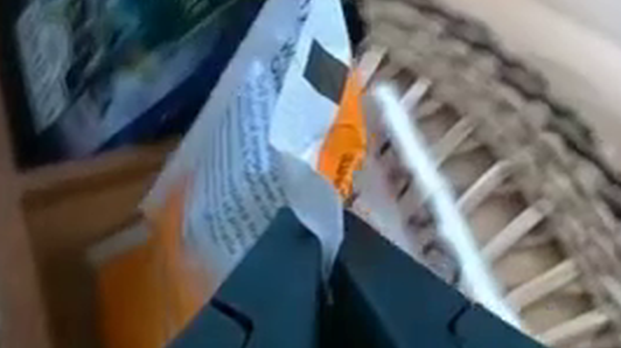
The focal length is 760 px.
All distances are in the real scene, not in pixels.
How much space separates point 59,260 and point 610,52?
196 millimetres

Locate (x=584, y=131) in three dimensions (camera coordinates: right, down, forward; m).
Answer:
(0.085, -0.014, 0.241)

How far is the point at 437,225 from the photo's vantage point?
211 millimetres

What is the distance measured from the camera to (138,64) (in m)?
0.159

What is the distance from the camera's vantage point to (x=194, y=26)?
0.153 meters

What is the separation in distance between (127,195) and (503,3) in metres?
0.163

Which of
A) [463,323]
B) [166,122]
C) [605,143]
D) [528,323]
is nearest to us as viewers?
[463,323]

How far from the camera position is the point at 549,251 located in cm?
22.0

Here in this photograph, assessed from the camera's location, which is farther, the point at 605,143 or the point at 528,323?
the point at 605,143

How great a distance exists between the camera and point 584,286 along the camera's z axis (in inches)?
8.52

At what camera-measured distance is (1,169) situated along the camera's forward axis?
0.152m

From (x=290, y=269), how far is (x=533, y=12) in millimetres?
209

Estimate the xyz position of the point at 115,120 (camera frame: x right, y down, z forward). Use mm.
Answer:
(-42, -12, 159)

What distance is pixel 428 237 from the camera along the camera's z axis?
0.688 ft

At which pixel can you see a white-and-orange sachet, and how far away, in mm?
(264,164), 105 mm

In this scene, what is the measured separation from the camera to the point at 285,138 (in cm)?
10.4

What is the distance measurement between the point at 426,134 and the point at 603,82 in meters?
0.069

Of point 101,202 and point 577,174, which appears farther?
point 577,174
